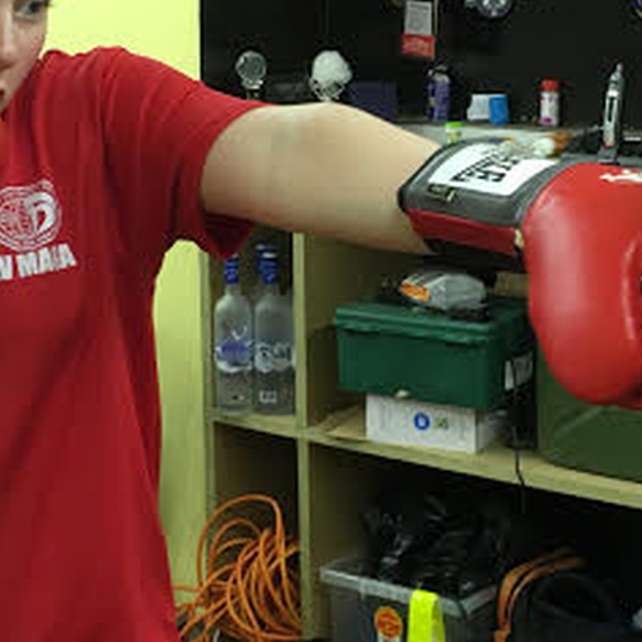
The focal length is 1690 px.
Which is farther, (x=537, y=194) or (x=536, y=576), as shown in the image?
(x=536, y=576)

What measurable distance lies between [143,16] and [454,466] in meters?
1.12

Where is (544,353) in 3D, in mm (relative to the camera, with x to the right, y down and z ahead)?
(131, 19, 993)

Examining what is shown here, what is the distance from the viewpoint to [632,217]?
0.99m

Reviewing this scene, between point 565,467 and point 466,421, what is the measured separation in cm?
22

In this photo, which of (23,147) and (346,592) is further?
(346,592)

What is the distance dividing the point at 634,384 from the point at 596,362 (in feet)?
0.08

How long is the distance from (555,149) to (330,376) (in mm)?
658

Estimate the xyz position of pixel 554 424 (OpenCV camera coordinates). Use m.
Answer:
(0.43, 0.19, 3.15)

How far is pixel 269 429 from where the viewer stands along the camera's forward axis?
3.47 m

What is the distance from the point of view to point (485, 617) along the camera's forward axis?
3.32 metres

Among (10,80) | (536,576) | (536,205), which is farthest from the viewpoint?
(536,576)

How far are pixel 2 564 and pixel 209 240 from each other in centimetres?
31

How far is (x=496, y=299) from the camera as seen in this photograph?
3.33 metres

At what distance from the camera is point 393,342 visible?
326 cm

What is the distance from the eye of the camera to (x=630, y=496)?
120 inches

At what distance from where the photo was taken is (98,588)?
1.31 metres

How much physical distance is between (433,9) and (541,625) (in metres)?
1.33

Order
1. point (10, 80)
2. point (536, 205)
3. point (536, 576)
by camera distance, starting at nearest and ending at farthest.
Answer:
1. point (536, 205)
2. point (10, 80)
3. point (536, 576)

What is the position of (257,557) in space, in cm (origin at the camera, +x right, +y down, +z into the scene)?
(-14, 51, 361)

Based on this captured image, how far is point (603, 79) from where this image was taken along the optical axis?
3.46 metres

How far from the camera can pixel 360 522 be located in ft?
11.9

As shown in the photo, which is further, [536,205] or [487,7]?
[487,7]
